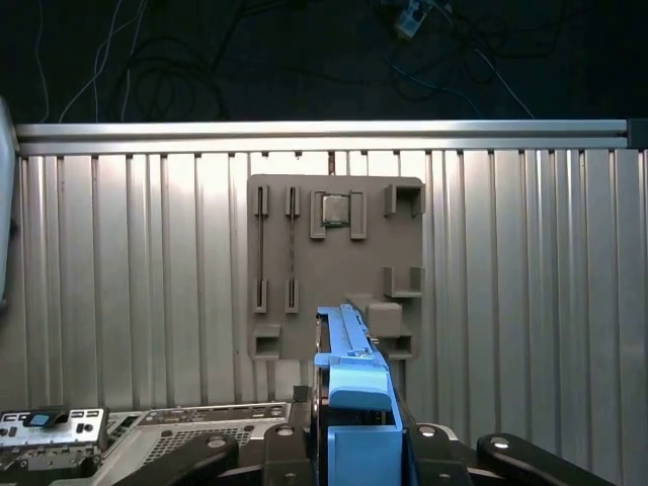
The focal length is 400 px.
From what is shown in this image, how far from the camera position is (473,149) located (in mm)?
499

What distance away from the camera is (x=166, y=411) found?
45.0 centimetres

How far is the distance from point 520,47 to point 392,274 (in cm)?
132.2

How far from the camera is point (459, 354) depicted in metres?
0.493

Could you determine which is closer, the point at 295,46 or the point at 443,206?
the point at 443,206

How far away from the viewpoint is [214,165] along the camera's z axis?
1.566ft

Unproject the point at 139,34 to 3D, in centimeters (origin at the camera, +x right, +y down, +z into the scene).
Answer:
(-60.8, -70.2, 130.3)

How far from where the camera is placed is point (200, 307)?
476mm

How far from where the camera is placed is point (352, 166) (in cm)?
48.7

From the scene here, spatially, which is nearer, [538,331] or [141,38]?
[538,331]

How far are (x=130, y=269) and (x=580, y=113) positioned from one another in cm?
153.2

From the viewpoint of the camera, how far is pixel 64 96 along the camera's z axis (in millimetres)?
1294

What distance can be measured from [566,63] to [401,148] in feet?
4.178

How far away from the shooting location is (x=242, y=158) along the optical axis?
1.573 feet

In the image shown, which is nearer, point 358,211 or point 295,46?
point 358,211

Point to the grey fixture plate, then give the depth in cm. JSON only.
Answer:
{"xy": [304, 233], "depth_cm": 46.9}

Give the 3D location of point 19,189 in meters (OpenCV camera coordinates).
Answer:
(-0.354, -0.068, 0.460)

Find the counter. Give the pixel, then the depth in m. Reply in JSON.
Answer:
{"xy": [122, 282], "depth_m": 0.471}

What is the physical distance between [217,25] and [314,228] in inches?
45.47
